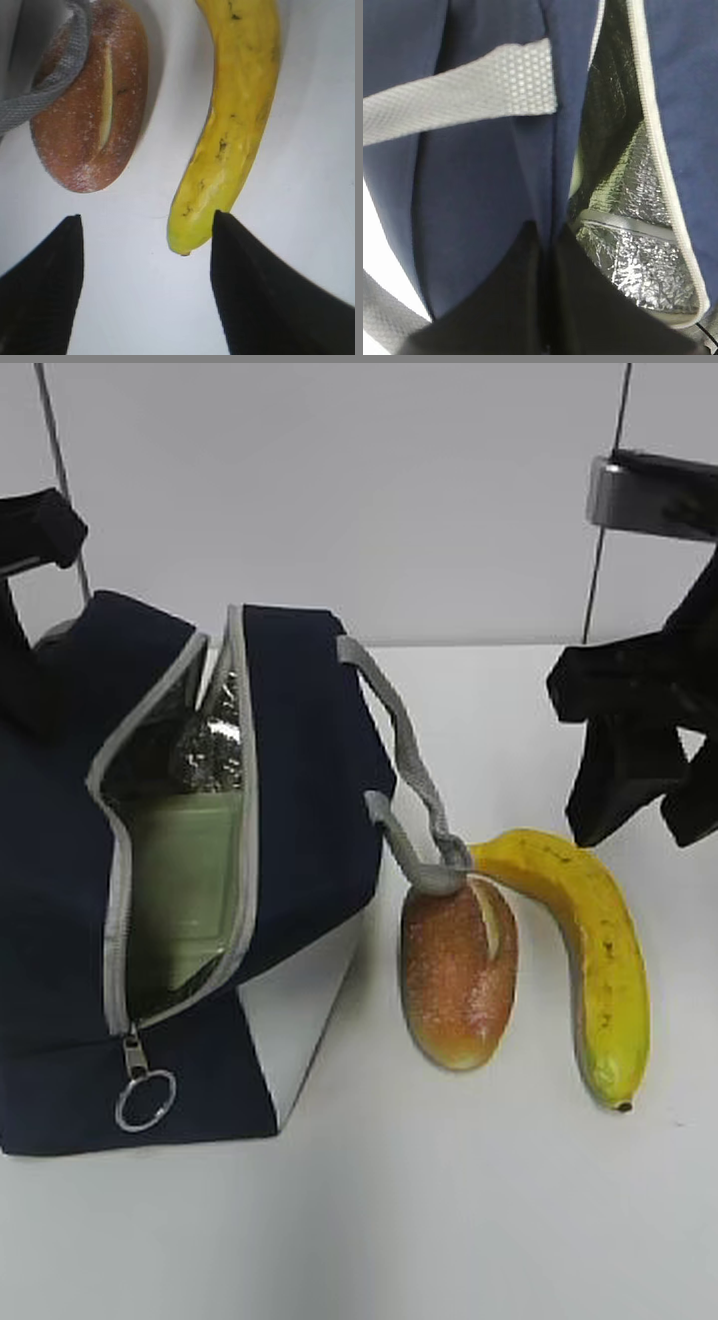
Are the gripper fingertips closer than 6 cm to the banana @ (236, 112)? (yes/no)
No.
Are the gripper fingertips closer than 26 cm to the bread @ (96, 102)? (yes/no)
Yes.
